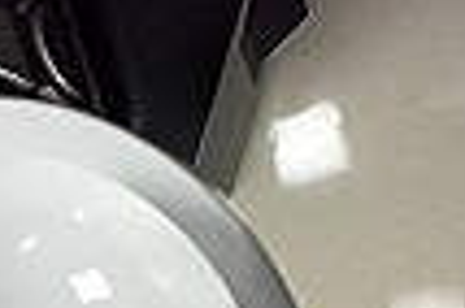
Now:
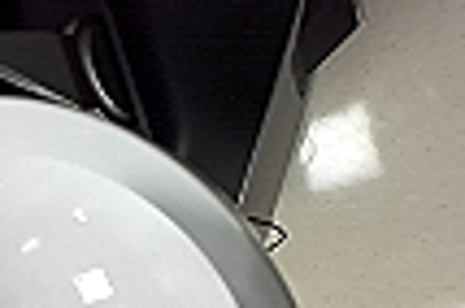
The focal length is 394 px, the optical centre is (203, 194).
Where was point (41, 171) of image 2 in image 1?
moved
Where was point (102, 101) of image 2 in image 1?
[54, 80]
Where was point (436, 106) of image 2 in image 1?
[386, 96]
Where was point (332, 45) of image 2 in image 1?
[284, 32]
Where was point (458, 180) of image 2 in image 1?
[406, 167]
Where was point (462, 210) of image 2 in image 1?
[410, 196]
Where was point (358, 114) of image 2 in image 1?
[314, 103]
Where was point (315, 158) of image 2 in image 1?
[273, 145]
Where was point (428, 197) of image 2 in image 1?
[378, 183]
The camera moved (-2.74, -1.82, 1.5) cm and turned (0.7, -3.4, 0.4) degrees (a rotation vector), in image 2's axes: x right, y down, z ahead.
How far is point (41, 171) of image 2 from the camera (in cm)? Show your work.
Match in image 1: it moved, so can't triangulate
Depth ≈ 14.4 cm
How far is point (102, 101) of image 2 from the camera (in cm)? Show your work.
Match in image 1: (54, 80)
Lens distortion: small
Corrected for the turn = (54, 80) rotated by (-0.7, 3.4, -0.4) degrees = (80, 88)
Parallax in x = 80 - 102 = -22 px
Pixels from centre = 80 - 203 = -123 px
Depth = (focal length × move right - pixels from centre × move ahead) / parallax = (394 × (-2.74) - (-123) × 1.5) / (-22) = (-1079.56 - (-184.5)) / (-22) = -895.06 / (-22) = 40.7 cm
